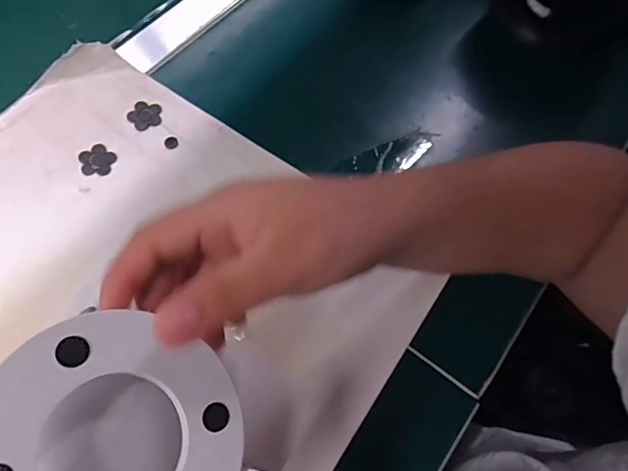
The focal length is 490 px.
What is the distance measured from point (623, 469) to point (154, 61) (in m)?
0.422

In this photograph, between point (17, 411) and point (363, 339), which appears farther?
point (363, 339)

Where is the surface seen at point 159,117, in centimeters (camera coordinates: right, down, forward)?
(-12.2, -9.3, 38.7)

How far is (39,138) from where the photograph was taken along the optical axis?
0.373 meters

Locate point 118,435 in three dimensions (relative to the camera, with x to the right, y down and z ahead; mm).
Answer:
(-73, 75, 184)

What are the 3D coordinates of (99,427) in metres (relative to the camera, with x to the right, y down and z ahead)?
(-0.079, 0.070, 0.180)

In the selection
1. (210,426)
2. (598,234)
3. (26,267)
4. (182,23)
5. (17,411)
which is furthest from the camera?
(182,23)

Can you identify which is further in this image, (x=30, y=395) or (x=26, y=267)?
(x=26, y=267)

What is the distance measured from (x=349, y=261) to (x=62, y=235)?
0.785ft

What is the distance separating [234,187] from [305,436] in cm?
17.4

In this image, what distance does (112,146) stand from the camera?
37.5cm

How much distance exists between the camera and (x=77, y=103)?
0.389 m

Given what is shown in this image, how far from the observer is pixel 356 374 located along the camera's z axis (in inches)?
12.33

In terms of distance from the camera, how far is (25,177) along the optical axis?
35.9cm

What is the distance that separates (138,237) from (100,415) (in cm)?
6.8

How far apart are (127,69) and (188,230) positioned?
0.270 metres

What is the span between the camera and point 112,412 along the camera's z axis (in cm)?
18.5

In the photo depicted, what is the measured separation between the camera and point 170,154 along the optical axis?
37.4 centimetres

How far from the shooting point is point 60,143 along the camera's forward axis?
37.2 centimetres

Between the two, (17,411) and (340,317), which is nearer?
(17,411)

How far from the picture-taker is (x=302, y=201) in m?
0.193

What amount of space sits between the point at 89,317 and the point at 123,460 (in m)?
0.055

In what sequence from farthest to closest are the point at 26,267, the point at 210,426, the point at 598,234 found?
the point at 26,267 → the point at 598,234 → the point at 210,426
